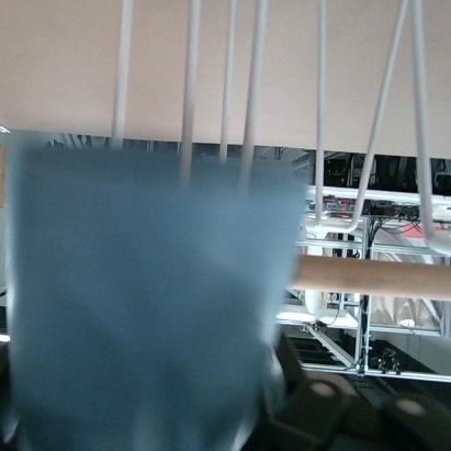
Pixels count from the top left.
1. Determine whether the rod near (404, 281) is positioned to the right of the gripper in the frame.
Yep.
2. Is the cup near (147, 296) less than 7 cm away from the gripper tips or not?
Nope.
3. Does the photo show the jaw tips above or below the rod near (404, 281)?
Below.
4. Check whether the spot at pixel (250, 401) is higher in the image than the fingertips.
Nope.
